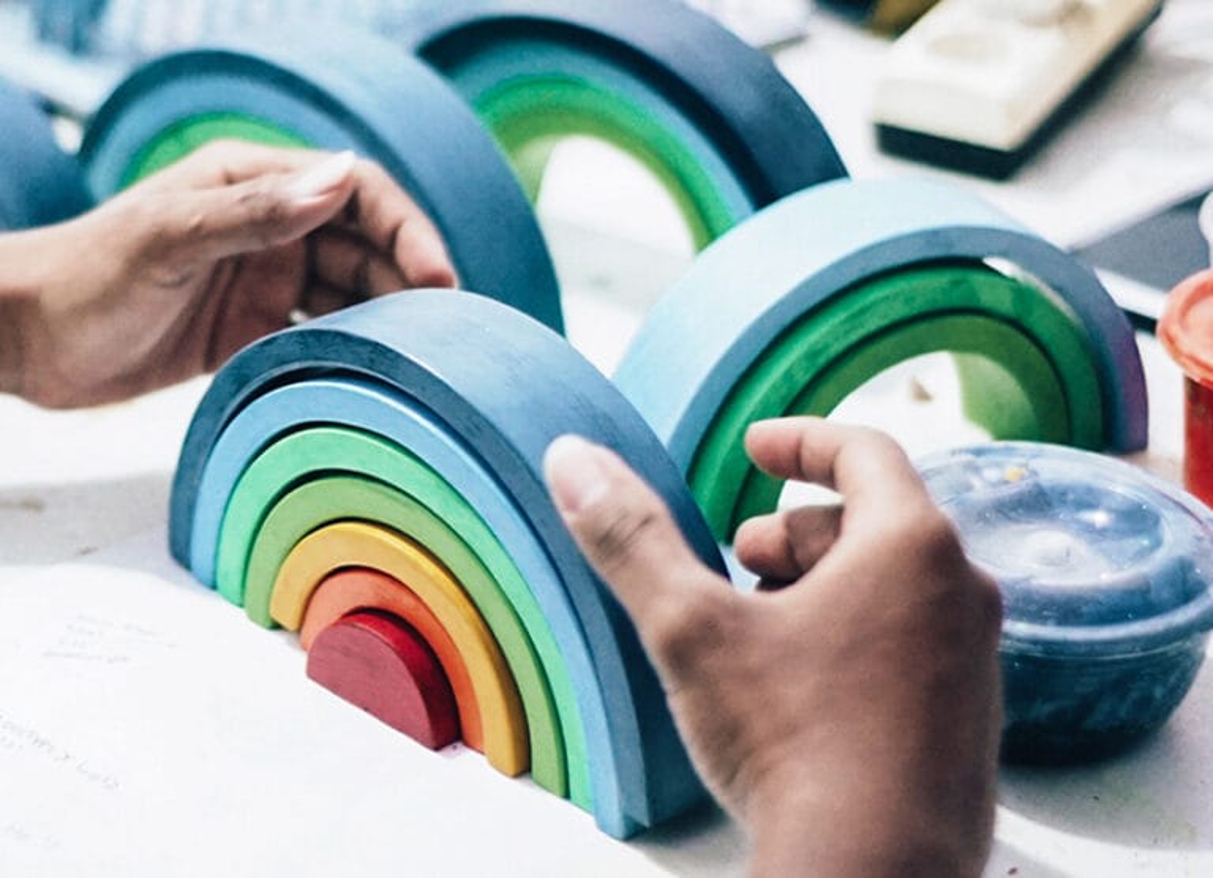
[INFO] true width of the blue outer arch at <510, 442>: 17.7 cm
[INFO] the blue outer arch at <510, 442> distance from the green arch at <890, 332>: 18.9 cm
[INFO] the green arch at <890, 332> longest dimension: 13.4 cm
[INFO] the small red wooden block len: 5.3 cm
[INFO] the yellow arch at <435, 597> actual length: 9.6 cm
